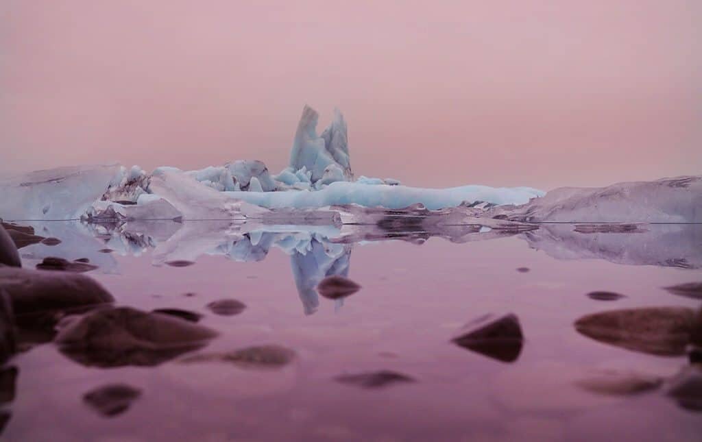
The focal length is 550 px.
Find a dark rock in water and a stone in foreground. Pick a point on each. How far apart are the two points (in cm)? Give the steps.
Dark rock in water: pixel (129, 338), depth ≈ 86.1 cm
Stone in foreground: pixel (493, 336), depth ≈ 91.4 cm
Difference in the image plane ≈ 58.1 cm
Depth difference = 91.4 − 86.1 = 5.3 cm
Total distance = √(difference in the image plane² + depth difference²) = √(58.1² + 5.3²) = 58.3 cm
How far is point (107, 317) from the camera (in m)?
0.86
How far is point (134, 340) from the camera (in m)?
0.86
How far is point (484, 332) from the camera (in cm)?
91.3
